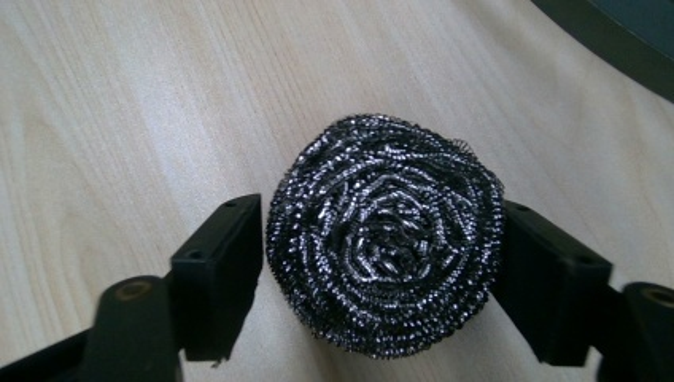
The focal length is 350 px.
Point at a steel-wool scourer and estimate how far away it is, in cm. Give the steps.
Pixel: (387, 239)
Edge pixels: (341, 347), (426, 129)
Apparent span = sqrt((426 - 341)^2 + (347 - 129)^2) = 234 px
Actual span ≈ 4.8 cm
Depth = focal length * actual span / apparent span = 350 * 4.8 / 234 = 7.2 cm
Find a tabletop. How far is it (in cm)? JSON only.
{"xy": [120, 120], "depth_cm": 12.1}
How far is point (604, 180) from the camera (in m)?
0.111
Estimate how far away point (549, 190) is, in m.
0.112
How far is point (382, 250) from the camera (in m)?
0.065
